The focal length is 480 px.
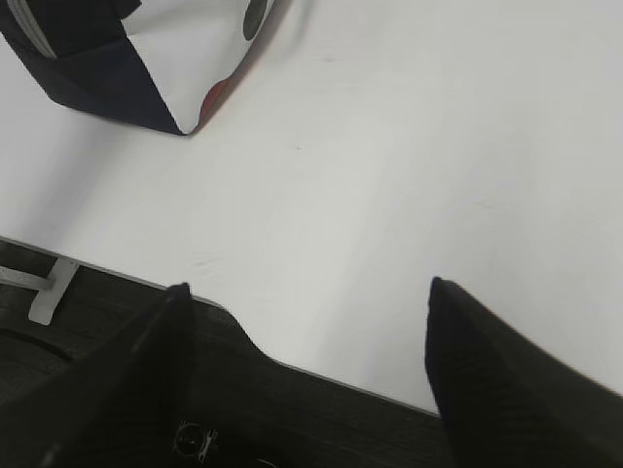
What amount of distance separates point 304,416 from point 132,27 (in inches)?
38.46

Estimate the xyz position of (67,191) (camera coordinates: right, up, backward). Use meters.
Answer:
(-0.206, 0.020, -0.403)

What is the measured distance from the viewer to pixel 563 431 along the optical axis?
62mm

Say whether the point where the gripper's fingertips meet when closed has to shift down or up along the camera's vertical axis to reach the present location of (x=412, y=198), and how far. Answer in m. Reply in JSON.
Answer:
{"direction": "up", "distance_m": 0.039}

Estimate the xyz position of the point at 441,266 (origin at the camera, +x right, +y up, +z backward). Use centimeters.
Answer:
(9.3, -3.7, -34.7)

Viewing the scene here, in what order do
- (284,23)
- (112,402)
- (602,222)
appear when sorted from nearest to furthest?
(112,402) < (602,222) < (284,23)

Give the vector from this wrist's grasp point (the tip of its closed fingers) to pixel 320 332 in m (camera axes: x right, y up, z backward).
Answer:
(0.006, -0.056, -0.211)

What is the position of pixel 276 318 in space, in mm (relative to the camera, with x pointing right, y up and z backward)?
(-26, -73, -339)

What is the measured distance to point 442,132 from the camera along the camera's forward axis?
40.1 cm

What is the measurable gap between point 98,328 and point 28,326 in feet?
0.622

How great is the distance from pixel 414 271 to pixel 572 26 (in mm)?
285

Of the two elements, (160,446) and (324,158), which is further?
(324,158)

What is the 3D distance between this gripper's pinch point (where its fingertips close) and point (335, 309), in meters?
0.222

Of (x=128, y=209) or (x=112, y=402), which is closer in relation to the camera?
(x=112, y=402)

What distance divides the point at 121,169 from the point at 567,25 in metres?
0.420

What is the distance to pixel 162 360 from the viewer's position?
9.5 centimetres

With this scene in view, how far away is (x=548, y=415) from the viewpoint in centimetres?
6.6

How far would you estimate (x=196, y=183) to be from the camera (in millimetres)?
397

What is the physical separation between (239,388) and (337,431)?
24.9 cm

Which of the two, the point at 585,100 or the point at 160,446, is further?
the point at 585,100

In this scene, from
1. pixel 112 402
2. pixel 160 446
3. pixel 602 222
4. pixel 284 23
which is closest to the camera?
pixel 112 402

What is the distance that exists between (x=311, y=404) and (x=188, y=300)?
108.7cm

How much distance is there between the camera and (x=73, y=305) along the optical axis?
127.6cm

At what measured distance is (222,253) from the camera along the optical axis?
0.365m

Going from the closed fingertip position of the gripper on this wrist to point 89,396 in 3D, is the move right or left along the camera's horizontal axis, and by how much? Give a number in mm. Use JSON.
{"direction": "left", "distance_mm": 33}

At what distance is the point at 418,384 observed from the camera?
0.312 m

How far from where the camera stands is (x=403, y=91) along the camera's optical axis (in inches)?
16.72
